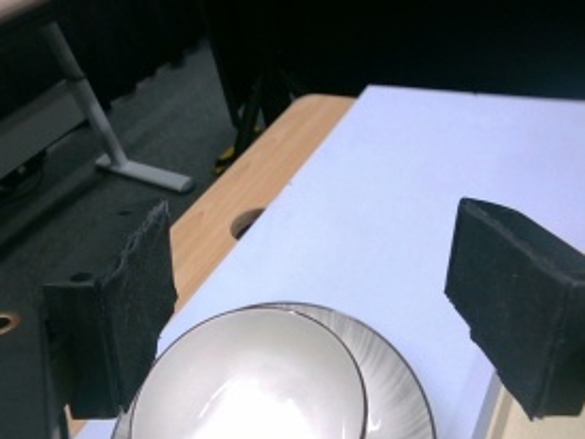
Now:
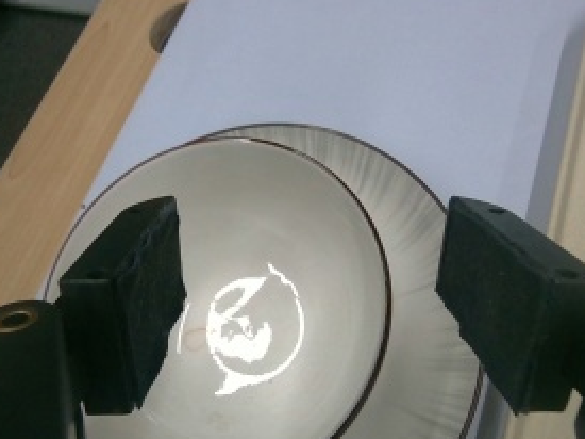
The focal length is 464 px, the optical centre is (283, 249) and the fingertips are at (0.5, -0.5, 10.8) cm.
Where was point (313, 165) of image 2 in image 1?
[329, 334]
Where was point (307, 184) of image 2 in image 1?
[324, 348]
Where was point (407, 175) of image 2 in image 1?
[396, 355]
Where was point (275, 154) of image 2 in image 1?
[304, 322]
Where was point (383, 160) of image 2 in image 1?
[381, 343]
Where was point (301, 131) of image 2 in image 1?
[328, 313]
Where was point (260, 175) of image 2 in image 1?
[294, 336]
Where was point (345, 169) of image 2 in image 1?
[354, 345]
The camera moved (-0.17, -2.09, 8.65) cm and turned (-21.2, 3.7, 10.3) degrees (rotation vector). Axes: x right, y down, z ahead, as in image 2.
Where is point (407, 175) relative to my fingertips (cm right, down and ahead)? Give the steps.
In image 1: (396, 355)
Lens distortion: small
Without the rotation = (396, 355) rotated by (21.2, -3.7, -10.3) degrees = (365, 163)
Parallax in x = 365 − 407 = -42 px
Pixels from centre = 365 − 283 = 82 px
Depth = (focal length × move right − pixels from centre × move ahead) ÷ parallax = (464 × (-0.17) − 82 × 8.65) ÷ (-42) = (-78.88 − 709.3) ÷ (-42) = -788.18 ÷ (-42) = 18.8 cm
Right of the camera = (x − centre x) × depth ÷ focal length = (407 − 283) × 18.8 ÷ 464 = 5.0 cm
Down from the camera = (y − centre y) × depth ÷ focal length = (175 − 249) × 18.8 ÷ 464 = -3.0 cm
Offset = (right, down, depth) − fingertips = (5.0, -3.0, 18.8) − (0.5, -0.5, 10.8) = (4.5, -2.5, 8.0) cm
Would the fingertips close on that exact spot? no
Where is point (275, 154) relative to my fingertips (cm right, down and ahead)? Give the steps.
In image 1: (304, 322)
Lens distortion: small
Without the rotation = (304, 322) rotated by (21.2, -3.7, -10.3) degrees = (271, 147)
Parallax in y = 147 − 154 = -7 px, too small to triangulate
Depth by eye ≈ 16.0 cm
Right of the camera = (x − centre x) × depth ÷ focal length = (275 − 283) × 16.0 ÷ 464 = -0.3 cm
Down from the camera = (y − centre y) × depth ÷ focal length = (154 − 249) × 16.0 ÷ 464 = -3.3 cm
Offset = (right, down, depth) − fingertips = (-0.3, -3.3, 16.0) − (0.5, -0.5, 10.8) = (-0.8, -2.8, 5.2) cm
Would the fingertips close on that exact spot? no
